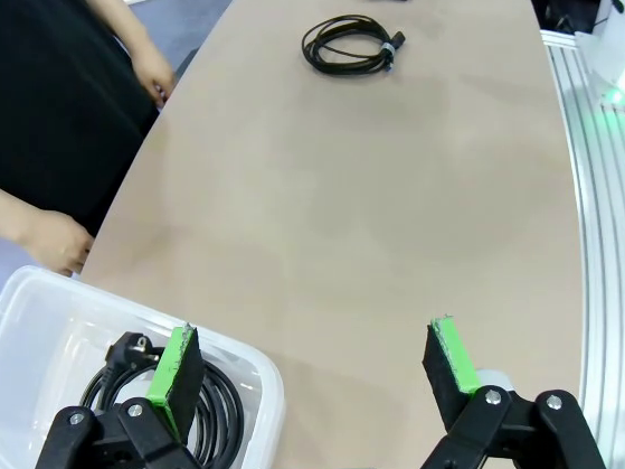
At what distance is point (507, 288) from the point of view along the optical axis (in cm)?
37.3

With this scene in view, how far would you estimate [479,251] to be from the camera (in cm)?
39.8

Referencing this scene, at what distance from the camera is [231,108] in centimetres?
56.8

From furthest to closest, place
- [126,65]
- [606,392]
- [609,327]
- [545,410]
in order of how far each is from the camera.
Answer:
[126,65] > [609,327] > [606,392] > [545,410]

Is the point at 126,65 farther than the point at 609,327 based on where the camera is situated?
Yes

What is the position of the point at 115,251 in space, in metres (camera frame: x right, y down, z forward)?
(-0.256, 0.022, 0.486)

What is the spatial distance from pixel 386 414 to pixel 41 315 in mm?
387

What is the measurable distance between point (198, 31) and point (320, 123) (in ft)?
7.192

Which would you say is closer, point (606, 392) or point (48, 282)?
point (48, 282)

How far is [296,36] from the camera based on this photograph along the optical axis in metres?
0.629

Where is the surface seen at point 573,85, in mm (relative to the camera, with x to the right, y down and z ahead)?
(526, -299, 661)

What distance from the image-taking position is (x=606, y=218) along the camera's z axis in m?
0.526

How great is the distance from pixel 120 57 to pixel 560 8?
228.5 centimetres

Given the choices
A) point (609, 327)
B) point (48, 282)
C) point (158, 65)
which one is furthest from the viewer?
point (158, 65)

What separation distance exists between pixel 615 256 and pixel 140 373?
0.651 metres

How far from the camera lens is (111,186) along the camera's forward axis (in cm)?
63.3

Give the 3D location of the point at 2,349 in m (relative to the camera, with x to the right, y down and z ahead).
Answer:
(-0.341, 0.128, 0.340)

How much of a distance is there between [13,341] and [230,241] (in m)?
0.285

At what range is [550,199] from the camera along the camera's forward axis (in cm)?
40.7

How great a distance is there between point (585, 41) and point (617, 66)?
0.440ft

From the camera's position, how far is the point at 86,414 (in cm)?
8.7

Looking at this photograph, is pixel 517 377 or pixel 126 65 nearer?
pixel 517 377

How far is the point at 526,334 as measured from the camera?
13.67 inches
